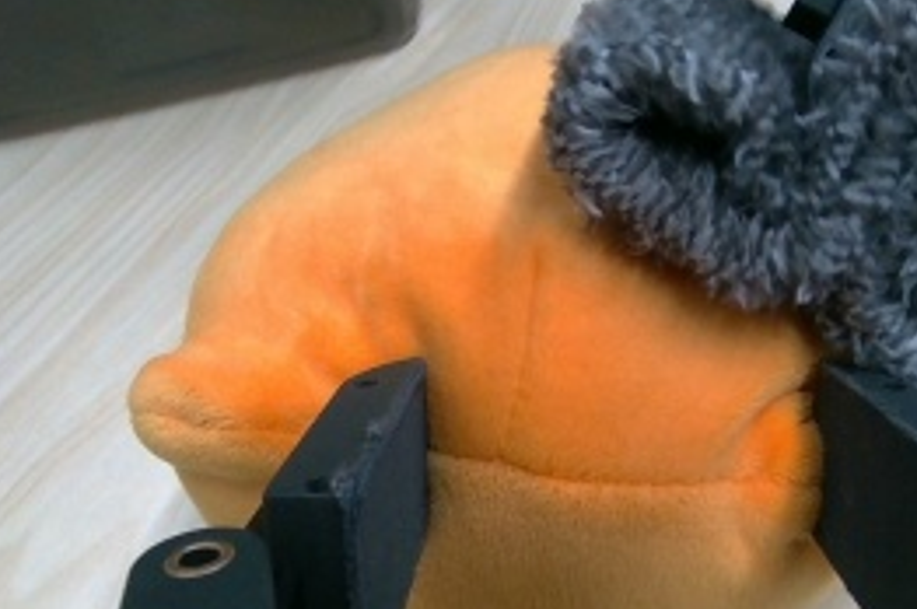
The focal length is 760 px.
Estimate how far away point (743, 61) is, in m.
0.086
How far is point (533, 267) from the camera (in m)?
0.086
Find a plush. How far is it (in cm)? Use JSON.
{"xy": [680, 204], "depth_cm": 7.9}
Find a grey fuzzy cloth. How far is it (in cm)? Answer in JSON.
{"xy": [806, 173], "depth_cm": 8.8}
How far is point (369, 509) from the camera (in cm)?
6.9
